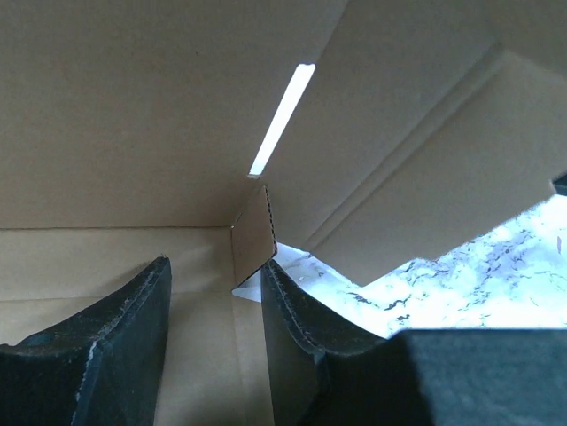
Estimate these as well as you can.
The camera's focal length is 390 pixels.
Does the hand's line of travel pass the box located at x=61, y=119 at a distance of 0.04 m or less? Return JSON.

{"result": false}

